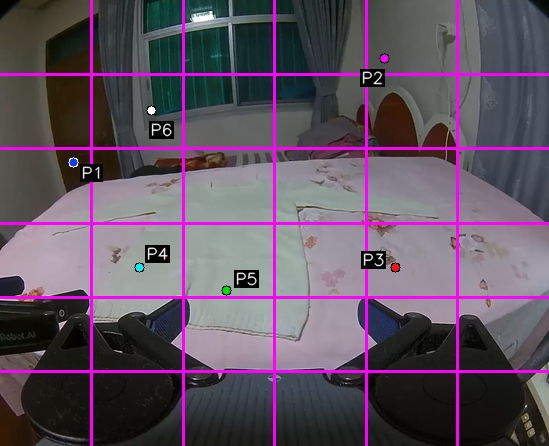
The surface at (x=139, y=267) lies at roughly 42 centimeters from the camera.
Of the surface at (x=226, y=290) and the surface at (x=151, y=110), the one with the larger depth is the surface at (x=151, y=110).
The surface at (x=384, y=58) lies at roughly 150 centimeters from the camera.
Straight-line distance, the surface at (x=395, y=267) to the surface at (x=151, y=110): 237 centimeters.
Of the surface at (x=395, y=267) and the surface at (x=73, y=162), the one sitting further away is the surface at (x=73, y=162).
